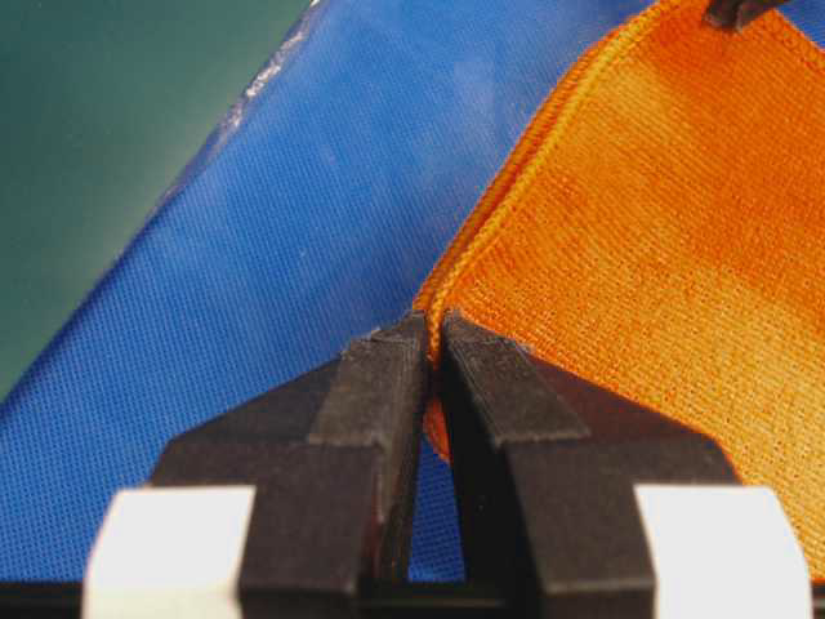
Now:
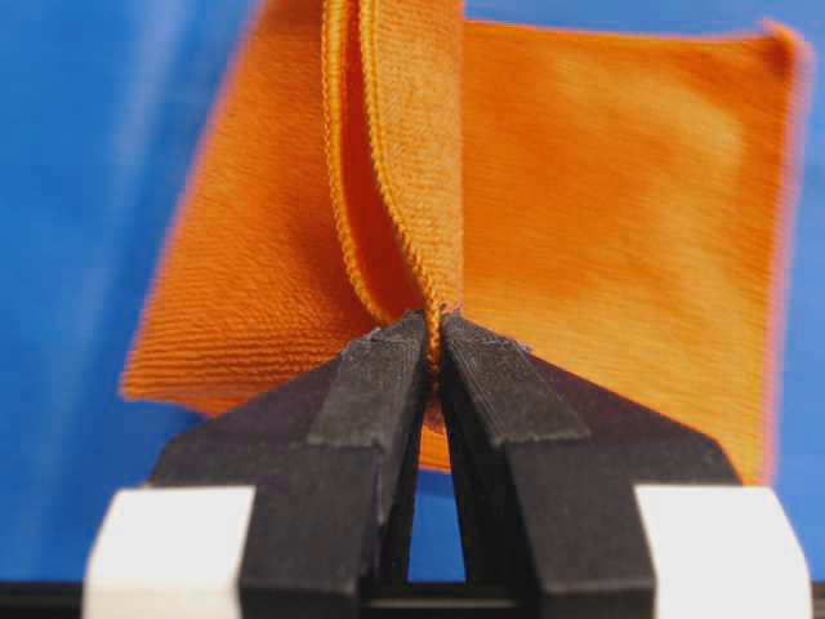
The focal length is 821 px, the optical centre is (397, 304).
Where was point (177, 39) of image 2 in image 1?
out of view
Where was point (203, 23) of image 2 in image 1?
out of view
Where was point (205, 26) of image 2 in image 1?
out of view
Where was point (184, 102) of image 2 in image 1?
out of view
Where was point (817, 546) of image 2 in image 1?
out of view
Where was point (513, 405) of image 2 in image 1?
on the gripper
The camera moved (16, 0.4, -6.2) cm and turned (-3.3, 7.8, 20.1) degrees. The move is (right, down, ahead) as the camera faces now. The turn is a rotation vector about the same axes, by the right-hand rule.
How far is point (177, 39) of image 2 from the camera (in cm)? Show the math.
Same point in image 1: out of view, so can't triangulate
Depth by eye: about 28.0 cm
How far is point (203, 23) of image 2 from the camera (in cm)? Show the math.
Same point in image 1: out of view, so can't triangulate
Depth by eye: about 28.1 cm
